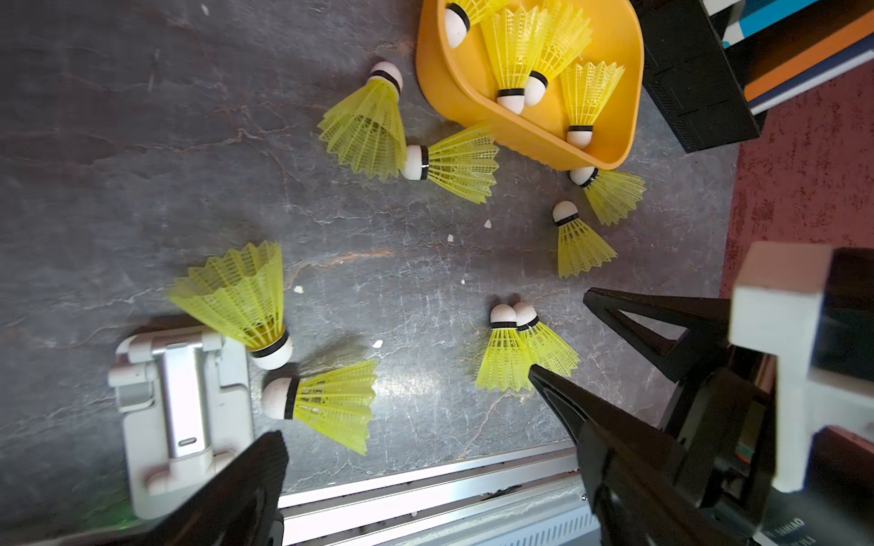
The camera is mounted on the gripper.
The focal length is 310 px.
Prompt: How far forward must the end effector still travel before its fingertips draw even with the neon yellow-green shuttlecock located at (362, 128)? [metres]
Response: Around 0.211 metres

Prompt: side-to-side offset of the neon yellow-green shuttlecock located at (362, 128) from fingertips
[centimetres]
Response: 5.7 centimetres to the left

